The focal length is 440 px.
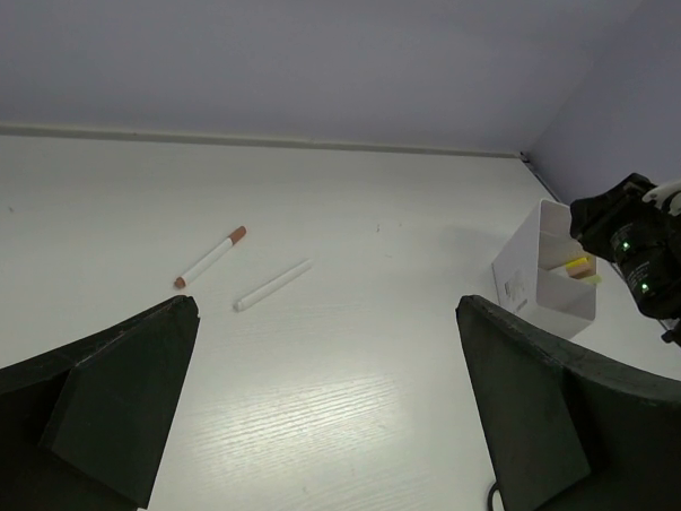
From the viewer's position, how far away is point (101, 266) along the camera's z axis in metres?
0.483

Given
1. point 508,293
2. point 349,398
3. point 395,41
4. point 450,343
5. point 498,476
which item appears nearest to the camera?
point 498,476

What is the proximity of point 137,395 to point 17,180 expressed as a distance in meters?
0.548

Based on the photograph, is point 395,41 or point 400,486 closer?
point 400,486

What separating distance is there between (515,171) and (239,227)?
63.6cm

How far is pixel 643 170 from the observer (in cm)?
81.0

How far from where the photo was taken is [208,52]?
0.624 meters

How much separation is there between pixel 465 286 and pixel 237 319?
1.101 ft

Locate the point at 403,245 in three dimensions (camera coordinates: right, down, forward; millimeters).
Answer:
(94, -14, 662)

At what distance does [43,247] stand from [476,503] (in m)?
0.527

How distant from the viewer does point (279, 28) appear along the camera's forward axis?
631mm

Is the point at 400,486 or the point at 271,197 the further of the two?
the point at 271,197

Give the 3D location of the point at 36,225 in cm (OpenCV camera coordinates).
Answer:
(-34.0, -3.3, 49.1)

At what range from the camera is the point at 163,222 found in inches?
21.69

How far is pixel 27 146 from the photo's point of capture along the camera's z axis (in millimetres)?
563

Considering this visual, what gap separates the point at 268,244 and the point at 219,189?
0.381 feet

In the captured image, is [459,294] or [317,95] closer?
[459,294]

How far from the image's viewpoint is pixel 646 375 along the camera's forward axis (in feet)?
0.262

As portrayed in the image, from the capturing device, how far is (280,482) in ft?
1.302

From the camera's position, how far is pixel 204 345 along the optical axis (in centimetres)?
46.1

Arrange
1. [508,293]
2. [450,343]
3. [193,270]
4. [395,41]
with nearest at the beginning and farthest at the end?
[193,270], [450,343], [508,293], [395,41]

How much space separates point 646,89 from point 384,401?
2.484 feet

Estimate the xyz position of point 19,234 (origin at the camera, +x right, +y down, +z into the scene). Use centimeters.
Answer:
(-34.9, -2.3, 47.7)
